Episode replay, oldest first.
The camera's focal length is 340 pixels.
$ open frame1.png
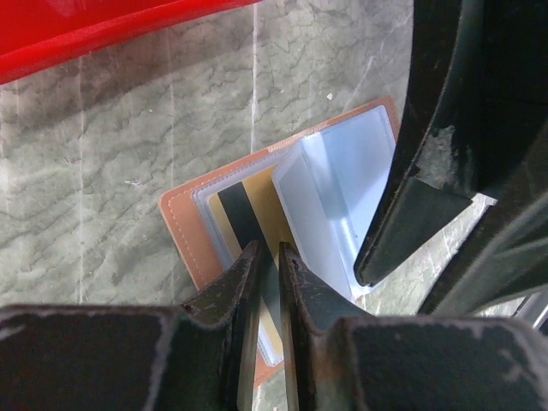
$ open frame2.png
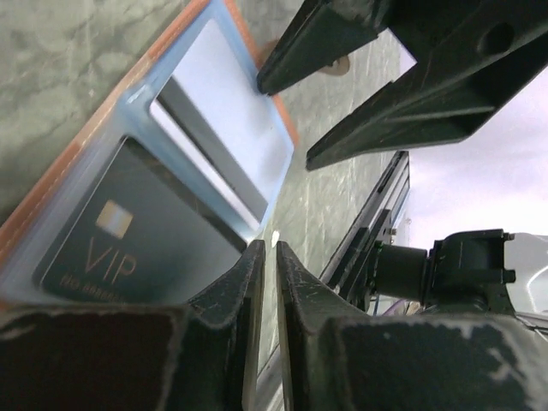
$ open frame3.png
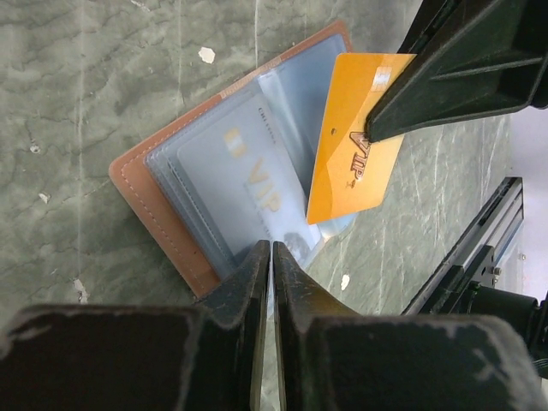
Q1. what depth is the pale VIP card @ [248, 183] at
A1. approx. 14.5 cm

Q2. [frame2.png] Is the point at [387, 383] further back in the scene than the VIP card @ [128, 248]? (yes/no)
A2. no

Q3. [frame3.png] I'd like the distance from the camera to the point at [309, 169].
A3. approx. 17.5 cm

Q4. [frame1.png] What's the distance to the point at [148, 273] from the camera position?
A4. approx. 14.0 cm

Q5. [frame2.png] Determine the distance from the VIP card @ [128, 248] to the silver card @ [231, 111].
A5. approx. 7.6 cm

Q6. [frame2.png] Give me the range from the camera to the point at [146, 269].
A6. approx. 11.8 cm

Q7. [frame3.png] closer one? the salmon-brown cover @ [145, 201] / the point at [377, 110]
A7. the salmon-brown cover @ [145, 201]

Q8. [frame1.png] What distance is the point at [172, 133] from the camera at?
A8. approx. 14.4 cm

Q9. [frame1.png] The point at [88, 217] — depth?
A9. approx. 12.8 cm

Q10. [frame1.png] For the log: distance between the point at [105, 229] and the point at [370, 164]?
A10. approx. 14.6 cm

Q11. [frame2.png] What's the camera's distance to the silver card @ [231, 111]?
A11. approx. 15.2 cm

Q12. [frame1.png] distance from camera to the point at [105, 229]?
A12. approx. 13.1 cm

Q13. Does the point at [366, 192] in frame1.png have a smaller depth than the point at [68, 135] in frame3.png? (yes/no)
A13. no

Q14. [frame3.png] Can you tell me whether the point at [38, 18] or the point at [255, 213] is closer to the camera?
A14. the point at [38, 18]

